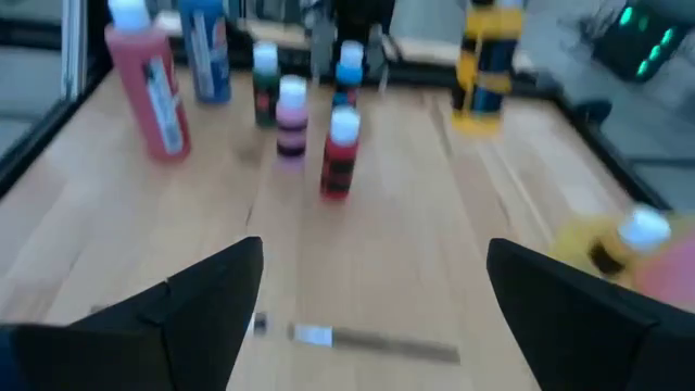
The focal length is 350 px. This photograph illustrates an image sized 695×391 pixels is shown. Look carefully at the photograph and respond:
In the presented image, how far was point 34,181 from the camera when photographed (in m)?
0.352

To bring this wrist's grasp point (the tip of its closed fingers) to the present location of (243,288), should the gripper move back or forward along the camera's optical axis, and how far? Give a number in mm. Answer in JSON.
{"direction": "back", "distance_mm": 19}

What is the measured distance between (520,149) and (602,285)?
1.571 feet

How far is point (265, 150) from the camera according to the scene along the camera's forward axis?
1.409 ft

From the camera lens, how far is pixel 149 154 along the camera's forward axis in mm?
392

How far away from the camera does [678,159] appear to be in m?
2.177

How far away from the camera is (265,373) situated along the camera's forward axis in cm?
25.8

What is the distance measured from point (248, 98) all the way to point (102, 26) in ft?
0.725

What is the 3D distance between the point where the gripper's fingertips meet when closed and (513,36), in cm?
16.8

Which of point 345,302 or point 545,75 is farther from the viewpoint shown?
point 545,75

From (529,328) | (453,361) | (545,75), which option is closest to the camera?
(529,328)

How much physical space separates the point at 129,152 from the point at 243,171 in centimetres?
13.1

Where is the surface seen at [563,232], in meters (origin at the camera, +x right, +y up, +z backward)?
(0.198, -0.037, -0.320)

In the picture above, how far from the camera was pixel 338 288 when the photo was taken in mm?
315

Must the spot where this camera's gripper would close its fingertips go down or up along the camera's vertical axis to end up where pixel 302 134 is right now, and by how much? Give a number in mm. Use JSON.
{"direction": "up", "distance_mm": 83}

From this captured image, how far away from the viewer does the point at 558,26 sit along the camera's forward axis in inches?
143.09

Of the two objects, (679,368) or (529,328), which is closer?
(679,368)

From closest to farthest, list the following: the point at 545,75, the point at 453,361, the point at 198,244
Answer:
the point at 453,361, the point at 198,244, the point at 545,75

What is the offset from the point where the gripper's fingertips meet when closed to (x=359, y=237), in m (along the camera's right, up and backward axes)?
(0.004, -0.026, -0.248)

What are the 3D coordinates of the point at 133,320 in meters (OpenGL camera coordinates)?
(-0.035, -0.021, -0.058)

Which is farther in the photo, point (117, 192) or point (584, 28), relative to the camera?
point (584, 28)

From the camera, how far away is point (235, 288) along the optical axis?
0.085 meters

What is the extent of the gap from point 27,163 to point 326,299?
0.351 metres

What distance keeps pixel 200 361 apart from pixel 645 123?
10.573 feet

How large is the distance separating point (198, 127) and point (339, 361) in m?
0.328

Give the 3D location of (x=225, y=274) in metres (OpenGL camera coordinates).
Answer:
(-0.027, -0.018, -0.079)

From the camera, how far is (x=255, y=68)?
0.409 m
